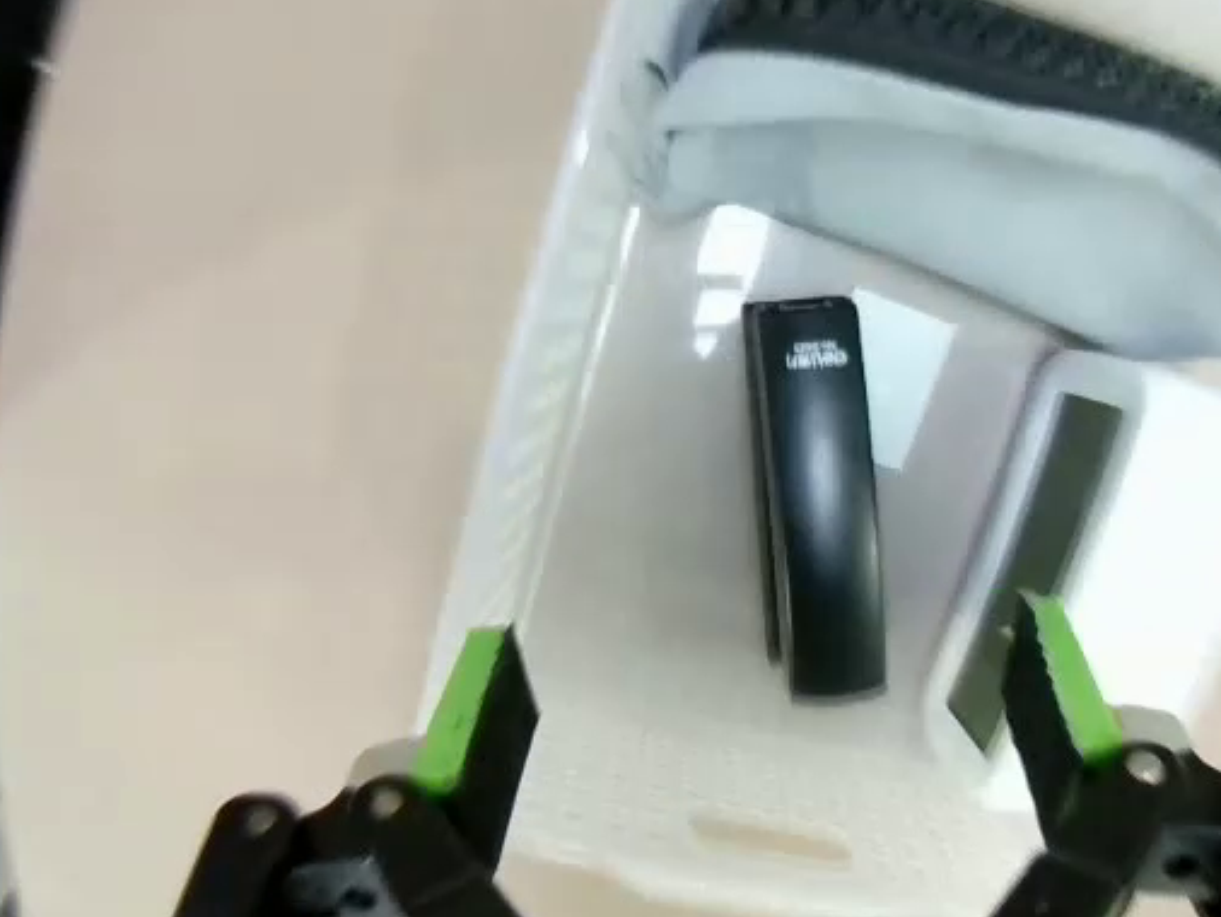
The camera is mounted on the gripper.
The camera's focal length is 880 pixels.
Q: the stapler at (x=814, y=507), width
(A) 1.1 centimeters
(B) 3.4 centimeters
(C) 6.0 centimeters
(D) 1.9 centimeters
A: B
